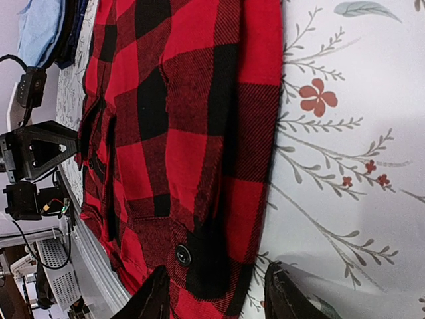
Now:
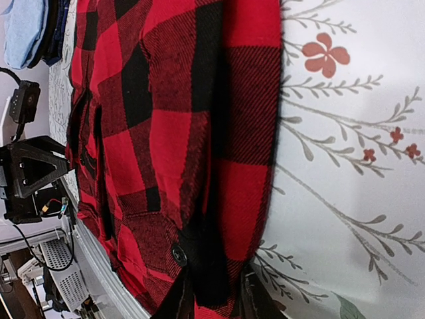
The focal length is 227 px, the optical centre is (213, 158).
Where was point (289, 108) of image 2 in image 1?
[284, 139]
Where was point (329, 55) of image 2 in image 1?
[320, 98]
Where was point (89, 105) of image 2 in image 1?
[103, 114]
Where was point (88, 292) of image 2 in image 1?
[80, 293]
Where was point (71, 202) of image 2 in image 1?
[73, 203]
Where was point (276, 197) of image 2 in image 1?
[270, 212]
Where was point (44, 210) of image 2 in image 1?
[45, 209]
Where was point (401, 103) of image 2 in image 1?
[376, 141]
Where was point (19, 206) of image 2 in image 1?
[21, 202]
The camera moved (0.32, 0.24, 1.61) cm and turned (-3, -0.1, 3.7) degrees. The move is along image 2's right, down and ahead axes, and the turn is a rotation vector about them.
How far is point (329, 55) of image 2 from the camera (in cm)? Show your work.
In image 1: (320, 98)
Lens distortion: too large to triangulate
Estimated depth ~ 5.6 cm
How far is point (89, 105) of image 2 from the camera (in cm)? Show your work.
In image 1: (103, 114)
Lens distortion: too large to triangulate
Estimated depth ~ 17.7 cm
